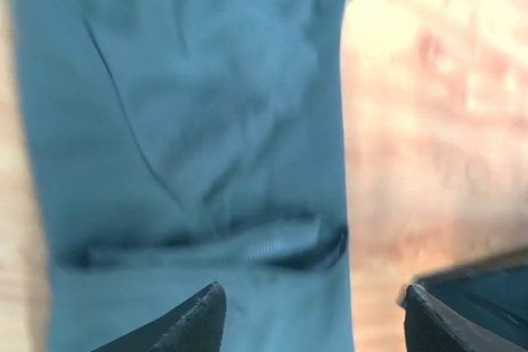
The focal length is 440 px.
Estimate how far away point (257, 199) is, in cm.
29.5
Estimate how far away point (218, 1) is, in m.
0.28
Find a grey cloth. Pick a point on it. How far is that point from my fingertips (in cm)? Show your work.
Where the fingertips would meet: pixel (312, 301), depth ≈ 14.9 cm
Grey cloth: pixel (180, 89), depth ≈ 26.7 cm
Forward = object depth − fingertip depth = 26.7 − 14.9 = 11.8 cm
Right of the fingertips ≈ -8.2 cm
Down from the fingertips ≈ -11.4 cm
Straight-line distance = √(forward² + right² + down²) = √(11.8² + (-8.2)² + (-11.4)²) = 18.3 cm
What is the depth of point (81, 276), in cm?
22.9
